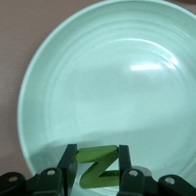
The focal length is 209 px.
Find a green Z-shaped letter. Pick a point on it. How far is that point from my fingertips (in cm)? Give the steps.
Where the fingertips would meet: at (97, 163), depth ≈ 16.4 cm
Green Z-shaped letter: at (97, 167), depth ≈ 15.3 cm
Ahead = object depth - fingertip depth = 15.3 - 16.4 = -1.1 cm
Right of the fingertips ≈ 0.1 cm
Down from the fingertips ≈ -0.1 cm
Straight-line distance = √(ahead² + right² + down²) = √((-1.1)² + 0.1² + (-0.1)²) = 1.1 cm
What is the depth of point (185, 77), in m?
0.20
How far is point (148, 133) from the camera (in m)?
0.20
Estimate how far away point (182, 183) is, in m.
0.11
